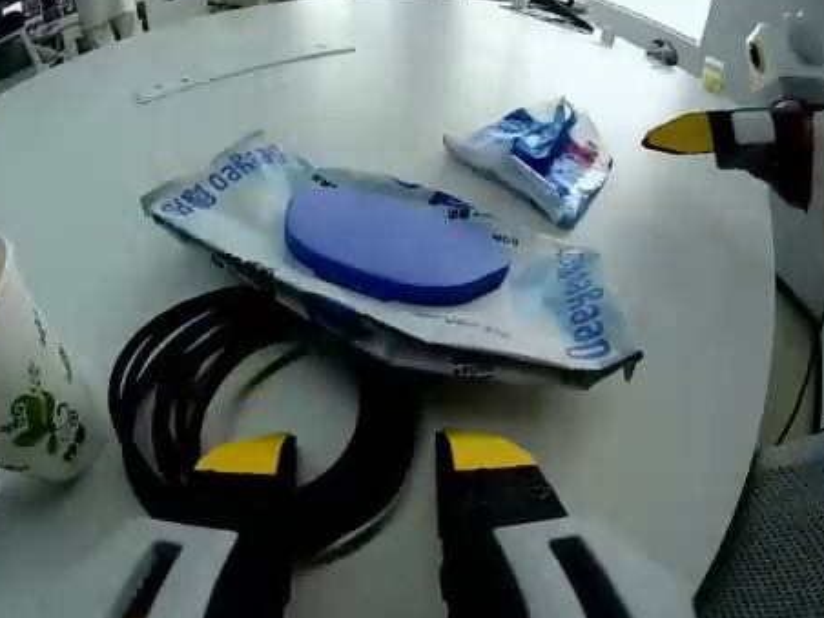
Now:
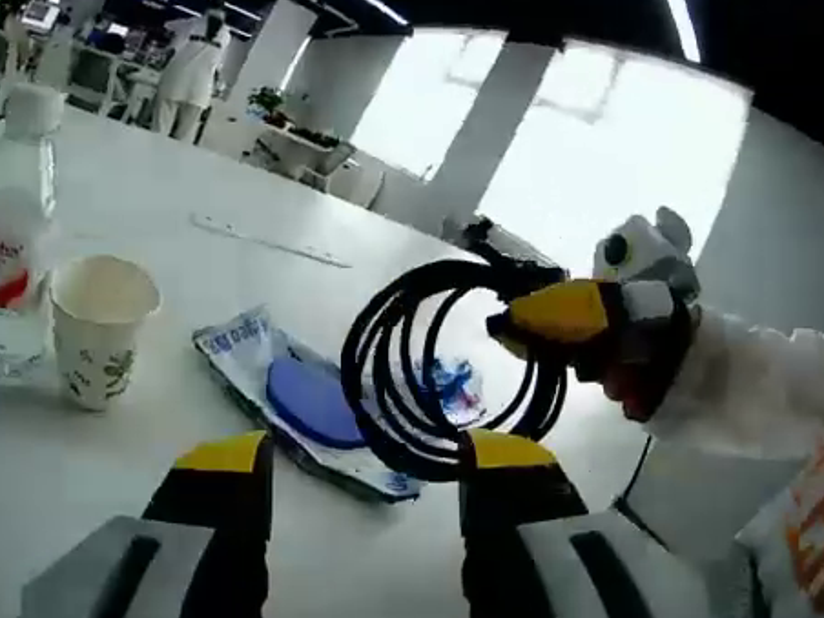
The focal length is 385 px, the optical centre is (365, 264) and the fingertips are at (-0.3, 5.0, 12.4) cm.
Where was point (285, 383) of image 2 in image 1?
[317, 227]
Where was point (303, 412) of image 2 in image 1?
[366, 260]
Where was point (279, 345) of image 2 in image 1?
[300, 176]
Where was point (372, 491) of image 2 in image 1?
[548, 372]
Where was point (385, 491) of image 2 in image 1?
[571, 364]
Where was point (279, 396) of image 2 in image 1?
[315, 248]
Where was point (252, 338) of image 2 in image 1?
[248, 176]
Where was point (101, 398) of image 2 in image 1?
[63, 465]
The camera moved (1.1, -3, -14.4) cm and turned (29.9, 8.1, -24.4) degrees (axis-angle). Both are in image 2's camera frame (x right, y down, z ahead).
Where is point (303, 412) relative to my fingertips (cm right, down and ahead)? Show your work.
In image 1: (366, 260)
Lens distortion: too large to triangulate
Depth by eye ≈ 27.8 cm
Right of the camera ≈ -4.7 cm
Down from the camera ≈ 11.5 cm
Offset = (right, down, depth) - fingertips = (-4.7, 11.5, 27.8) - (-0.3, 5.0, 12.4) = (-4.4, 6.5, 15.4) cm
Would the fingertips close on that exact spot? no
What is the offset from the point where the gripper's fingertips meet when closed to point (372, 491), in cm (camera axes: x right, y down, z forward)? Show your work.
In image 1: (548, 372)
Lens distortion: large, but it mostly cancels out here
Without the rotation = (548, 372) rotated by (-29.9, -8.1, 24.4) degrees = (414, 727)
Disparity in y = 727 - 491 = 236 px
Pixels from centre = 727 - 264 = 463 px
Depth = (focal length × move down - pixels from centre × move ahead) / disparity = (385 × (-3) - 463 × (-14.4)) / 236 = (-1155 - (-6667.2)) / 236 = 5512.2 / 236 = 23.4 cm
Right of the camera ≈ 0.5 cm
Down from the camera ≈ 15.8 cm
Offset = (right, down, depth) - fingertips = (0.5, 15.8, 23.4) - (-0.3, 5.0, 12.4) = (0.8, 10.8, 11.0) cm
Would the fingertips close on that exact spot? no
